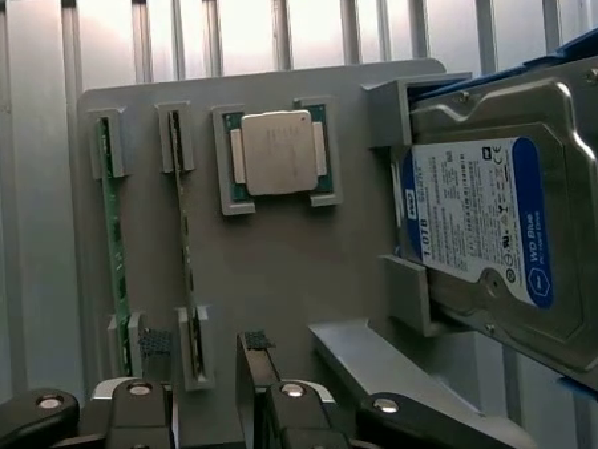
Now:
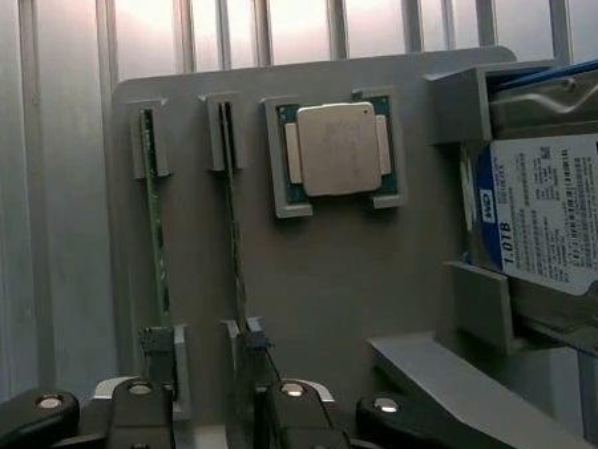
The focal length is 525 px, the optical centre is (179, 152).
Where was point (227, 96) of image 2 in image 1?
[177, 105]
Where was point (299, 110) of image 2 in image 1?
[243, 118]
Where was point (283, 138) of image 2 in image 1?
[229, 143]
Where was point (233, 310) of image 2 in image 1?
[183, 298]
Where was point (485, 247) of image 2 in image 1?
[410, 242]
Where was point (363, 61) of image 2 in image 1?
[303, 73]
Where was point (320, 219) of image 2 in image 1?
[264, 216]
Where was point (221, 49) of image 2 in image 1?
[176, 61]
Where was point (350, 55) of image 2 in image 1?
[294, 66]
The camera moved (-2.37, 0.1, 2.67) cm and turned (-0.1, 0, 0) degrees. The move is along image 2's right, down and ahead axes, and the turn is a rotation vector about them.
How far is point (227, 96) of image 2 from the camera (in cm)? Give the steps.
In image 1: (177, 105)
Lens distortion: small
Without the rotation = (177, 105) rotated by (0.1, 0, 0) degrees = (177, 104)
Parallax in x = 177 − 227 = -50 px
Pixels from centre = 177 − 179 = -2 px
Depth = (focal length × move right − pixels from centre × move ahead) ÷ parallax = (525 × (-2.37) − (-2) × 2.67) ÷ (-50) = (-1244.25 − (-5.34)) ÷ (-50) = -1238.91 ÷ (-50) = 24.8 cm
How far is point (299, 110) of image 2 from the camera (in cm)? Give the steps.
In image 1: (243, 118)
Lens distortion: small
Without the rotation = (243, 118) rotated by (0.1, 0, 0) degrees = (243, 117)
Parallax in x = 243 − 299 = -56 px
Pixels from centre = 243 − 179 = 64 px
Depth = (focal length × move right − pixels from centre × move ahead) ÷ parallax = (525 × (-2.37) − 64 × 2.67) ÷ (-56) = (-1244.25 − 170.88) ÷ (-56) = -1415.13 ÷ (-56) = 25.3 cm
